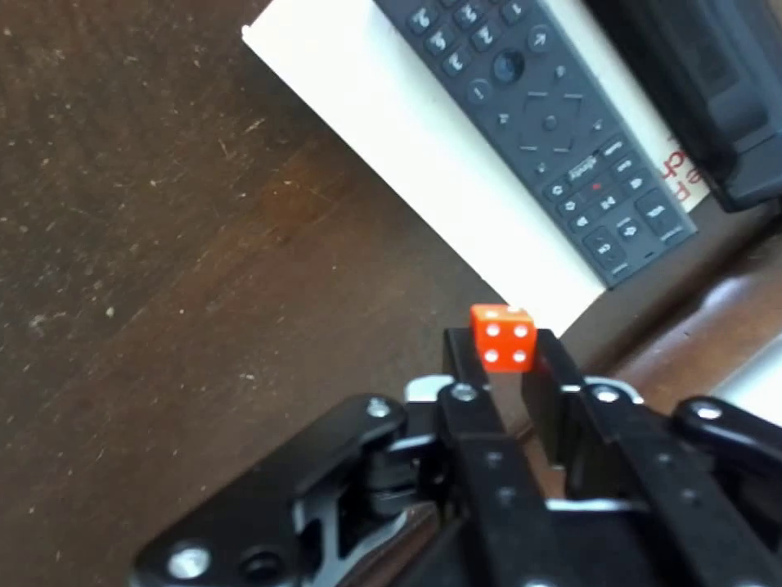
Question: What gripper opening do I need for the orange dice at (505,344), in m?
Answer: approximately 0.016 metres

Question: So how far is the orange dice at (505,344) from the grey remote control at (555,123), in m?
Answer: approximately 0.109 metres

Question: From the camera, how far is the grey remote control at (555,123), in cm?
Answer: approximately 22.8 centimetres

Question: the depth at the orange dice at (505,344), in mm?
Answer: approximately 159 millimetres

